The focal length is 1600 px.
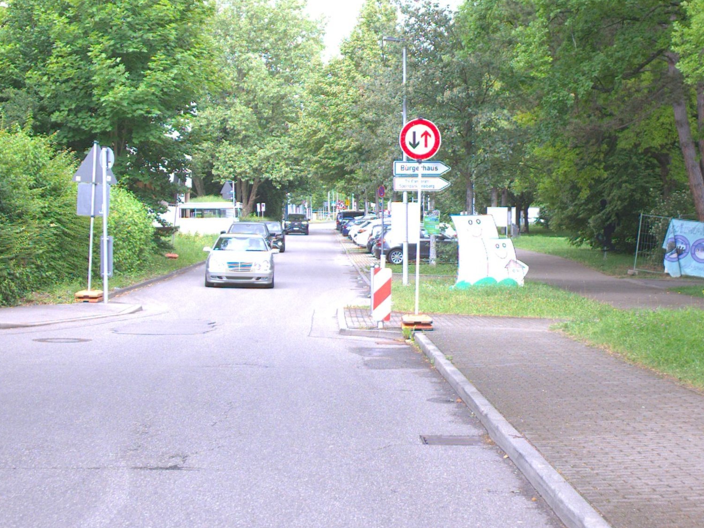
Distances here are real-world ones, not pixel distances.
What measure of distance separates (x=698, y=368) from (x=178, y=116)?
31358mm

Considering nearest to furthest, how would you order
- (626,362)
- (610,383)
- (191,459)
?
(191,459), (610,383), (626,362)

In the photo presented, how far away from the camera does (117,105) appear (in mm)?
45136

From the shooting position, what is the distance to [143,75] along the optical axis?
4351cm

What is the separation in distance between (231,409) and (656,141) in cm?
4066

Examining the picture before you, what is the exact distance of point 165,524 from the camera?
27.3 feet

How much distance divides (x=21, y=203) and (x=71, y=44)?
18.5 metres

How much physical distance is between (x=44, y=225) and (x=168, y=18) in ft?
50.7

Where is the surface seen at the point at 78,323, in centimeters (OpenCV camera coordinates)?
(-427, 92, 2503)

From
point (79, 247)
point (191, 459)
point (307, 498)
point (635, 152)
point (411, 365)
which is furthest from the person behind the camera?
point (635, 152)

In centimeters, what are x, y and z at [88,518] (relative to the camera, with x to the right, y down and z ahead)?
(-141, 135, 858)

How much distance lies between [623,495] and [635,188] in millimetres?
52602

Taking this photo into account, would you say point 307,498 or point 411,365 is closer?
point 307,498

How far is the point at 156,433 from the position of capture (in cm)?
1214

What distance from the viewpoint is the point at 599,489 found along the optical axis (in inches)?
353

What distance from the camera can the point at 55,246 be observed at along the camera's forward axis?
3031 cm

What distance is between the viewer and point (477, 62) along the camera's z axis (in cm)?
3830

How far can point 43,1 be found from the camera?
46270mm

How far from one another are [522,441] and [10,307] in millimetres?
18503

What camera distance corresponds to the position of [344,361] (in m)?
18.7

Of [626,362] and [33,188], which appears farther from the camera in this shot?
[33,188]

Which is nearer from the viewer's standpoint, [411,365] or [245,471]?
[245,471]

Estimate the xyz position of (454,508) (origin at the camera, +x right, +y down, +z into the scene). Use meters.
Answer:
(0.57, 1.36, 8.96)
